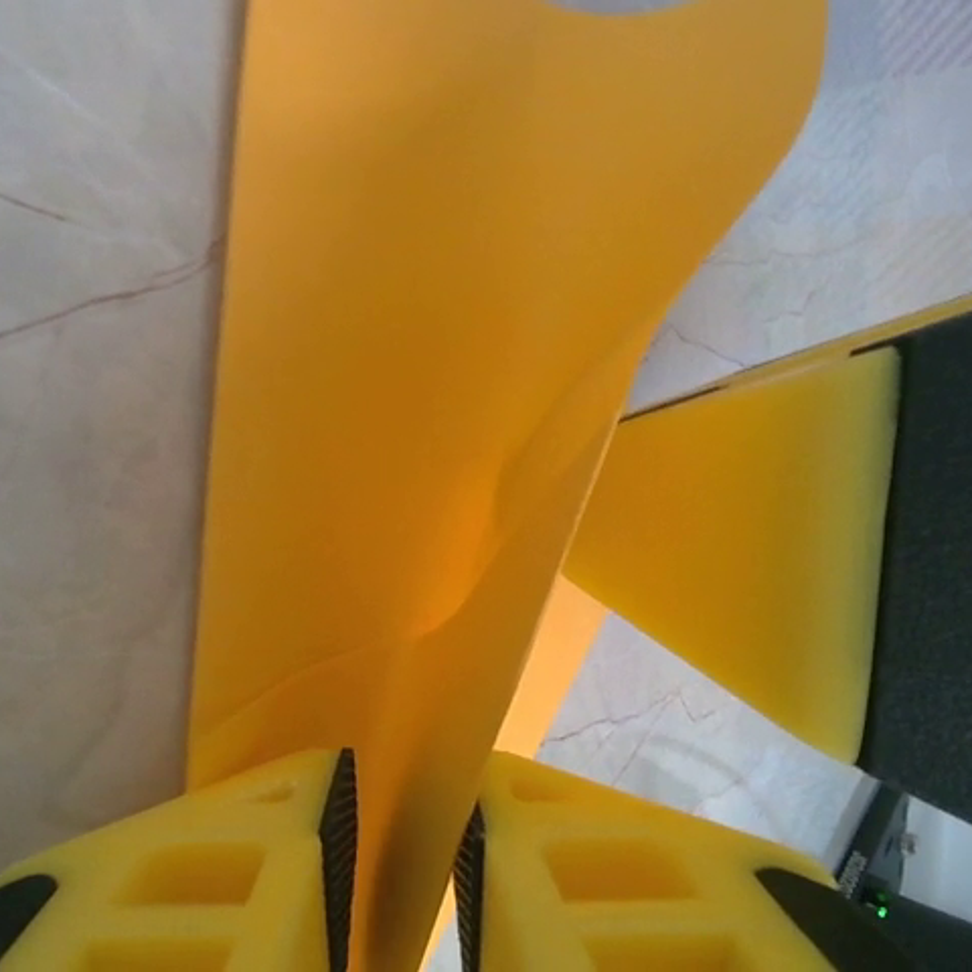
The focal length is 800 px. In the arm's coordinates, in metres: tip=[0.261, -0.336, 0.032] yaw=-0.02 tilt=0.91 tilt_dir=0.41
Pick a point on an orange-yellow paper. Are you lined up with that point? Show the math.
Orange-yellow paper: pixel (480, 187)
Where the gripper would land, going straight down: (402, 789)
Error right in the picture ≈ 0.025 m
Error up in the picture ≈ 0.074 m
Picture right, in the arm's axes = (cos(yaw), sin(yaw)) = (cos(-0.02), sin(-0.02)) = (1.000, -0.020)
Picture up, in the arm's axes = (-sin(yaw), cos(yaw)) = (0.020, 1.000)
Move = error right × picture right + error up × picture up = 0.025 × (1.000, -0.020) + 0.074 × (0.020, 1.000) = (0.026, 0.073) m
Target = tip + move = (0.261, -0.336) + (0.026, 0.073) = (0.287, -0.263) m
Distance to move = √(0.026² + 0.073²) = 0.077 m
Lined up (within 0.02 m)? 0.077 ≥ 0.02, so no
